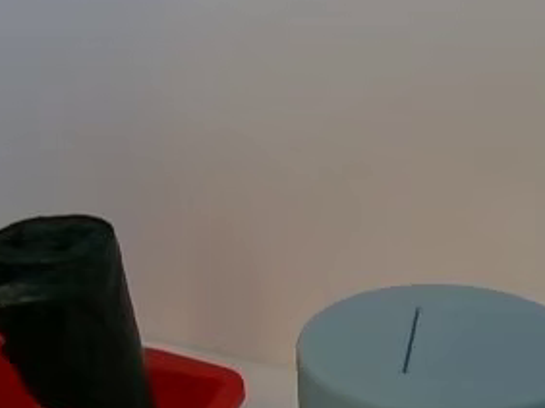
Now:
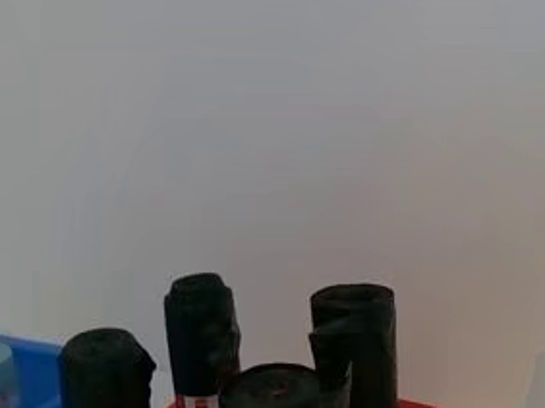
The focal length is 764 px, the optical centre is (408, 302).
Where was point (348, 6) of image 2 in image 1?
out of view
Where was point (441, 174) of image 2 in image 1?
[228, 36]
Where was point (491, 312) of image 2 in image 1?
[313, 224]
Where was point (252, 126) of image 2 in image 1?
out of view
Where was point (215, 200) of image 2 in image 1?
out of view
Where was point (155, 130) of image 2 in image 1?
out of view
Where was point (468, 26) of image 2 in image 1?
out of view
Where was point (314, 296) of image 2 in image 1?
out of view
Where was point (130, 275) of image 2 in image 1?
out of view
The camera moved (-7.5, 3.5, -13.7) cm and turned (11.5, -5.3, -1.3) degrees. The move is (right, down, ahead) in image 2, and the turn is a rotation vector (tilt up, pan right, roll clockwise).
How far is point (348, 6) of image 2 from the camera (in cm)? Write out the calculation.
Same point in image 1: out of view, so can't triangulate
Depth ≈ 52.4 cm
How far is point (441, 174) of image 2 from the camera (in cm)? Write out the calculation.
Same point in image 1: (228, 36)
Lens distortion: small
Corrected for the turn = (228, 36) rotated by (-11.5, 5.3, 1.3) degrees = (312, 199)
Parallax in x = 312 − 441 = -129 px
Pixels from centre = 312 − 408 = -96 px
Depth = (focal length × move right − pixels from centre × move ahead) / parallax = (764 × (-7.5) − (-96) × (-13.7)) / (-129) = (-5730 − 1315.2) / (-129) = -7045.2 / (-129) = 54.6 cm
